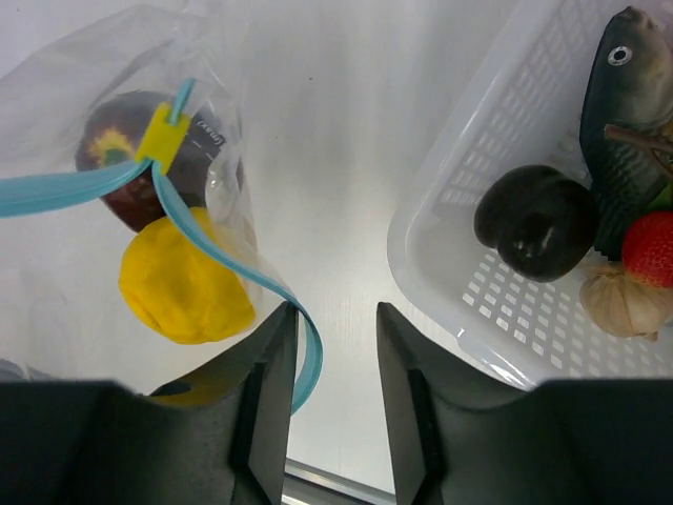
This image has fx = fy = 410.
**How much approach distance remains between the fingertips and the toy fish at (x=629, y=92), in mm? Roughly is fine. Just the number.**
113

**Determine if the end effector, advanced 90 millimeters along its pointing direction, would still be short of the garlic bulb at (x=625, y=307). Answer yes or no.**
No

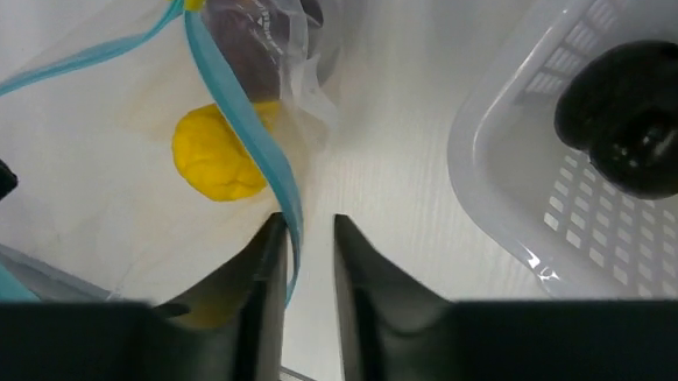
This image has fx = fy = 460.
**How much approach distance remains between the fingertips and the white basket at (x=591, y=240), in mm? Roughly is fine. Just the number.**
11

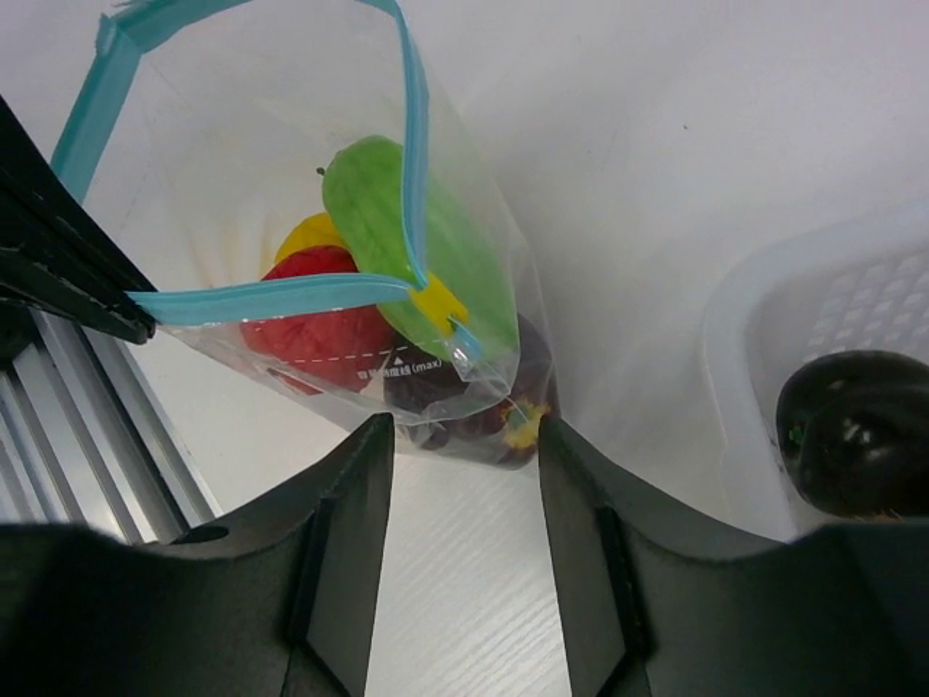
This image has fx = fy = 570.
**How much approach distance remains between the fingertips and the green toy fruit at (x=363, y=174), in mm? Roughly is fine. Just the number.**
112

